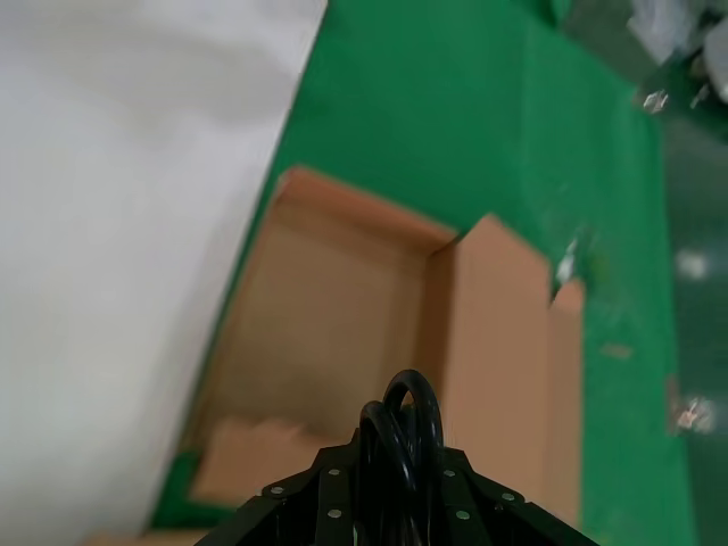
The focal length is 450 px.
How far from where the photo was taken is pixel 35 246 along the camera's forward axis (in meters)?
0.321

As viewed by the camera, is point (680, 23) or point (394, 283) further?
point (680, 23)

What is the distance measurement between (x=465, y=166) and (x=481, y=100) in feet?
0.385

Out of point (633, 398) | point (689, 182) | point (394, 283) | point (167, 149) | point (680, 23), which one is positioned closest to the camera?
point (167, 149)

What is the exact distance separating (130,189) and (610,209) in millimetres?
619

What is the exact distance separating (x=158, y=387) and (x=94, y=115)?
0.232 m

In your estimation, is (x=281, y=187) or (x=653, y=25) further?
(x=653, y=25)

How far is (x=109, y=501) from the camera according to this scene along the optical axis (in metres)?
0.300

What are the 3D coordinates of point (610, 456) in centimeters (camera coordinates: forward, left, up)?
(51.2, -28.3, -21.0)

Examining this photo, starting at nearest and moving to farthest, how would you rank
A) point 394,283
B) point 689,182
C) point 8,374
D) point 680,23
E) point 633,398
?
point 8,374, point 394,283, point 633,398, point 689,182, point 680,23

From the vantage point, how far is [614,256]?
0.619m

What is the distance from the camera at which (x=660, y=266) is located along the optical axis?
2.148 ft

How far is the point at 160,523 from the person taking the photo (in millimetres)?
310

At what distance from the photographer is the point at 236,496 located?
11.47 inches

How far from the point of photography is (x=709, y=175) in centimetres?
227.2

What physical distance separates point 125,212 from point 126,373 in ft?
0.423

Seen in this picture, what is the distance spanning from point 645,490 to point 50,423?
60.3 cm

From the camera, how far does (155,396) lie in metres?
0.331

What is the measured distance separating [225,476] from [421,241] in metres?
0.281

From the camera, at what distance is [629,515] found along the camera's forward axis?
497 millimetres

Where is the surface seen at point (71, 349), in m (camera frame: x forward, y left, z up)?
(0.313, 0.210, -0.052)

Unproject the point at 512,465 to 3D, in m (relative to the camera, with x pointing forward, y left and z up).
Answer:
(0.433, -0.143, -0.185)
